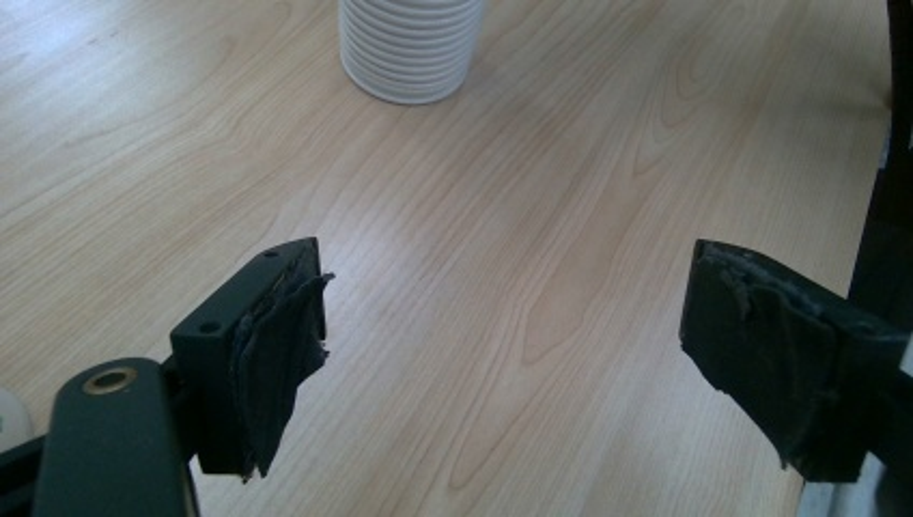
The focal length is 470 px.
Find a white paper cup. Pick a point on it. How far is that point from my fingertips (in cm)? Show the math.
Where the fingertips would meet: at (498, 285), depth ≈ 11.2 cm
White paper cup: at (408, 37), depth ≈ 21.2 cm
Forward = object depth − fingertip depth = 21.2 − 11.2 = 10.0 cm
Right of the fingertips ≈ -3.2 cm
Down from the fingertips ≈ -10.7 cm
Distance = √(forward² + right² + down²) = √(10.0² + (-3.2)² + (-10.7)²) = 15.0 cm
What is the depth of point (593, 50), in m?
0.295
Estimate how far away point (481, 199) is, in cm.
23.2
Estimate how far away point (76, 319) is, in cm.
17.8
